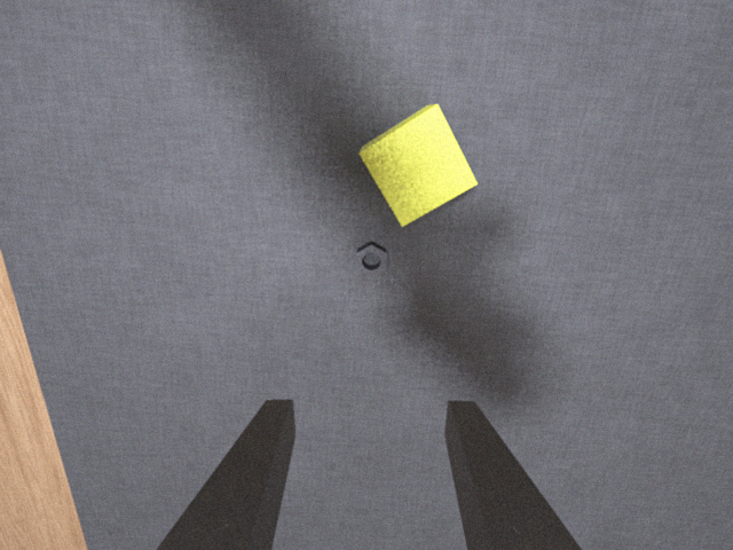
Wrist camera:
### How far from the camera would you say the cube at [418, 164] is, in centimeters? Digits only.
27.5

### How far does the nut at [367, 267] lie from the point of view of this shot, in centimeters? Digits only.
35.7

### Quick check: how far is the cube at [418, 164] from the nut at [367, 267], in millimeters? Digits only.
112

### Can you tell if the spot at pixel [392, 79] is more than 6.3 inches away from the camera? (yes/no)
Yes.

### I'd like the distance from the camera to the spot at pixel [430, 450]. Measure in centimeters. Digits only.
44.5

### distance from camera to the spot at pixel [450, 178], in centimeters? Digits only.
27.8

